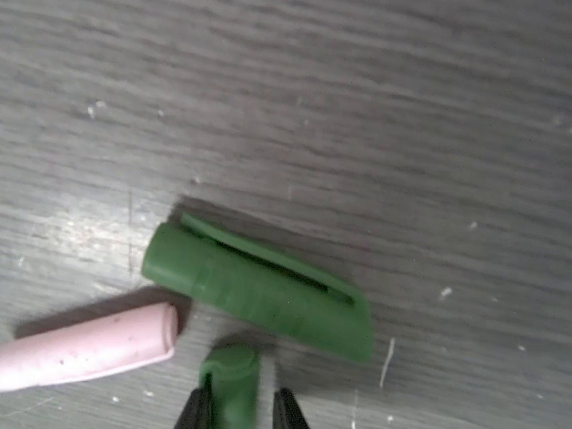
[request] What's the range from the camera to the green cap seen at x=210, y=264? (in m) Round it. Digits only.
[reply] 0.08
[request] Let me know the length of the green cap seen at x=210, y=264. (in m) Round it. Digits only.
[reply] 0.06
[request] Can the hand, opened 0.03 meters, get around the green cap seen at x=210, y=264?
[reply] yes
